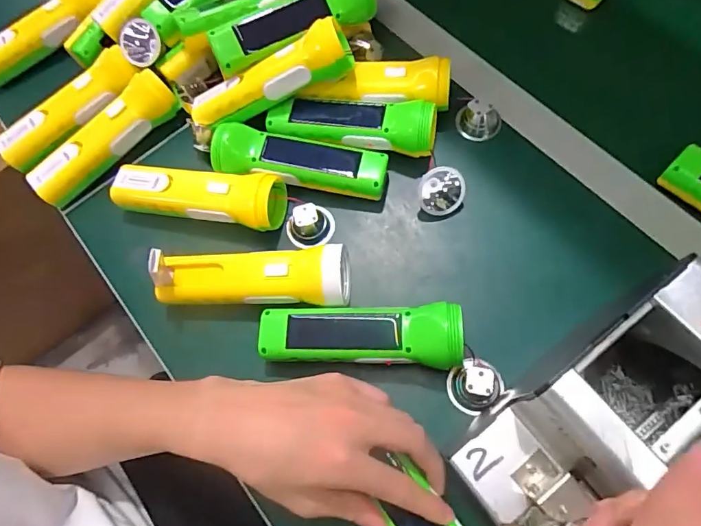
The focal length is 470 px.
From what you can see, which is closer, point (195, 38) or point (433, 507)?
point (433, 507)

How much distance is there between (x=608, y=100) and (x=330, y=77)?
0.380m

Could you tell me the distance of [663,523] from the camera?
0.471 ft

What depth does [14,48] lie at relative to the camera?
1.779 feet

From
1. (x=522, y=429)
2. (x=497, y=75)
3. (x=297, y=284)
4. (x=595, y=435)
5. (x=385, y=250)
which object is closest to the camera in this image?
(x=595, y=435)

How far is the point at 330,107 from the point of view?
46.1 cm

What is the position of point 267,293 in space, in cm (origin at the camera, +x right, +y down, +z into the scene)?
(-6.9, 2.6, 39.8)

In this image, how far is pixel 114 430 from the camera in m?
0.354

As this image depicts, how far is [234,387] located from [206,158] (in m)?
0.252

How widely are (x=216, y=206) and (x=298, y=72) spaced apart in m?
0.143

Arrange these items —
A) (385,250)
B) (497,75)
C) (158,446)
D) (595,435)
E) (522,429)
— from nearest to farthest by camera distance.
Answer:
(595,435) → (522,429) → (158,446) → (385,250) → (497,75)

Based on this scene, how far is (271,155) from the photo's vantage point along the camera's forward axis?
1.462ft

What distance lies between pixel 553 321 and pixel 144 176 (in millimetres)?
390

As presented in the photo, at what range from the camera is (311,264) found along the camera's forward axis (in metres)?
0.402

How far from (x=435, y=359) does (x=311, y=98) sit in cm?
28.0

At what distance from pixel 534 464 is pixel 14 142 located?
557mm

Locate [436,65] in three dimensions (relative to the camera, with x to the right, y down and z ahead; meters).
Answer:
(0.082, -0.188, 0.446)

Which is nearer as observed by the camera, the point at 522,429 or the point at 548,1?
the point at 522,429

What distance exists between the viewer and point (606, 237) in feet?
1.320

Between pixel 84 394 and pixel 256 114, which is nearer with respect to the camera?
pixel 84 394

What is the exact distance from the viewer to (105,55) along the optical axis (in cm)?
49.3

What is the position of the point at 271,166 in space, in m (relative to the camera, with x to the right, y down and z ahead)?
(-0.073, -0.090, 0.439)

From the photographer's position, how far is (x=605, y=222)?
0.408m
